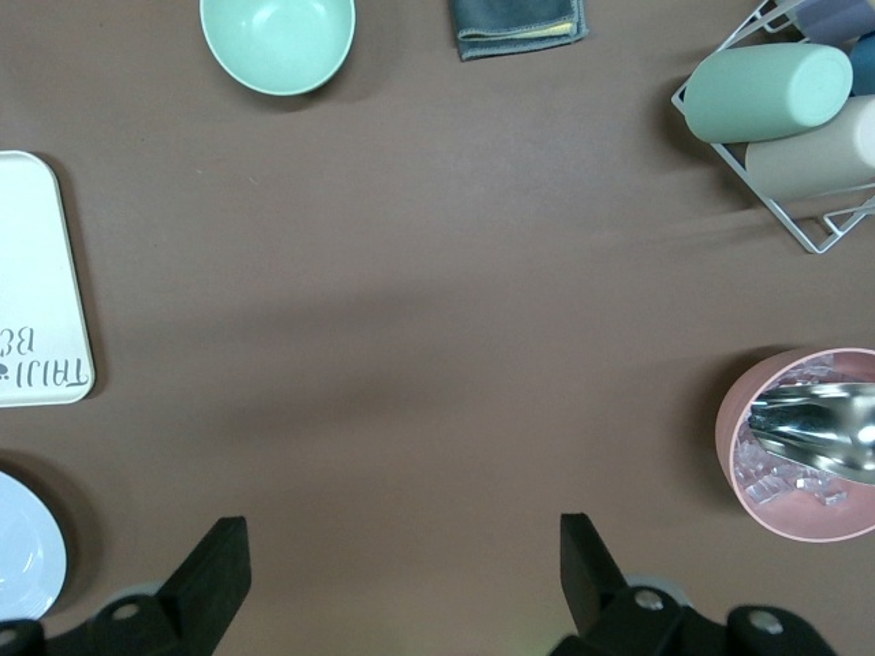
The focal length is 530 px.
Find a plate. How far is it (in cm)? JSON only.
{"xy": [47, 368], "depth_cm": 57.3}
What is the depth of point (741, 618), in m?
0.098
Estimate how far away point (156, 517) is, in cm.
61.2
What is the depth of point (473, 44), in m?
0.500
